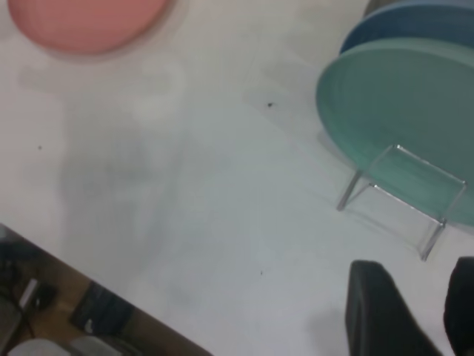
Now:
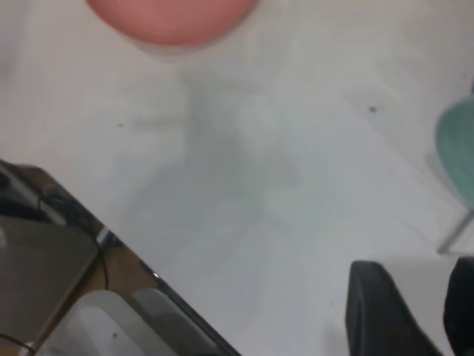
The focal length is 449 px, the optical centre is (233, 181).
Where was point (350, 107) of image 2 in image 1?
[249, 103]
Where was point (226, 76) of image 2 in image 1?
[137, 90]
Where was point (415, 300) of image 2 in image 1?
[326, 253]
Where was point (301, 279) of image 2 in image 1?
[229, 256]
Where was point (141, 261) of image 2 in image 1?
[75, 270]
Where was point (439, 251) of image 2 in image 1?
[338, 207]
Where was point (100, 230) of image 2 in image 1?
[22, 294]
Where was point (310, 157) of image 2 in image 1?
[222, 149]
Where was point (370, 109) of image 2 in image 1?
[266, 103]
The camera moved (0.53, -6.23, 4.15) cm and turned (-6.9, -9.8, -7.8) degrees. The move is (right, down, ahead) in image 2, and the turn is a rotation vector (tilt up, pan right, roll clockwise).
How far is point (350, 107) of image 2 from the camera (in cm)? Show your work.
Same point in image 1: (249, 103)
Lens distortion: small
With the camera's turn undone = (249, 103) rotated by (6.9, 9.8, 7.8) degrees = (344, 52)
Parallax in y = 52 − 107 = -55 px
Pixels from centre = 52 − 181 = -129 px
Depth = (focal length × move down − pixels from centre × move ahead) / parallax = (449 × (-6.23) − (-129) × 4.15) / (-55) = (-2797.27 − (-535.35)) / (-55) = -2261.92 / (-55) = 41.1 cm
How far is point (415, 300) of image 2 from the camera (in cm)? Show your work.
Same point in image 1: (326, 253)
Lens distortion: small
With the camera's turn undone = (326, 253) rotated by (6.9, 9.8, 7.8) degrees = (400, 218)
Parallax in y = 218 − 300 = -82 px
Pixels from centre = 218 − 181 = 37 px
Depth = (focal length × move down − pixels from centre × move ahead) / parallax = (449 × (-6.23) − 37 × 4.15) / (-82) = (-2797.27 − 153.55) / (-82) = -2950.82 / (-82) = 36.0 cm
